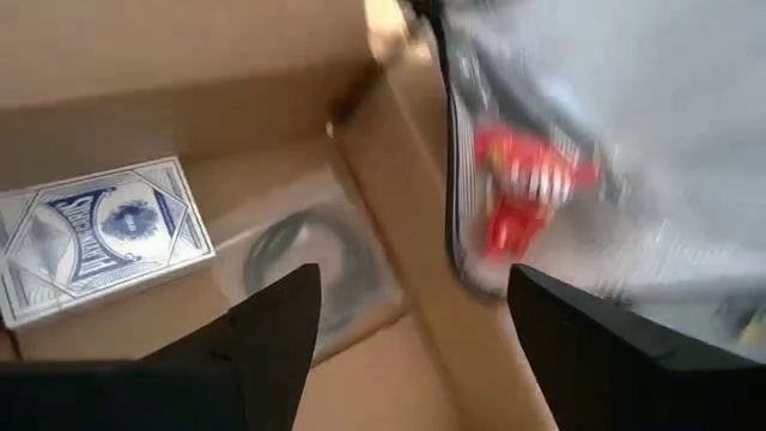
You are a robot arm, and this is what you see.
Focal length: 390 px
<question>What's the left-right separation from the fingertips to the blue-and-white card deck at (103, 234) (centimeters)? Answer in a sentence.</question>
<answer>For the fingers to line up with the blue-and-white card deck at (103, 234), the hand should shift 15.2 cm to the left.</answer>
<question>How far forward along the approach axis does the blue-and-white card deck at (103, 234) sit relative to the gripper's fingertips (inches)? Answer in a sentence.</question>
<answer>The fingertips would draw level with the blue-and-white card deck at (103, 234) after a forward move of 3.3 in.</answer>
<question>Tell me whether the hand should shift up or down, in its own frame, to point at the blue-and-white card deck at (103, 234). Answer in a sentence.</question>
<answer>For pointing at the blue-and-white card deck at (103, 234), the required vertical shift in the end effector's frame is down.</answer>
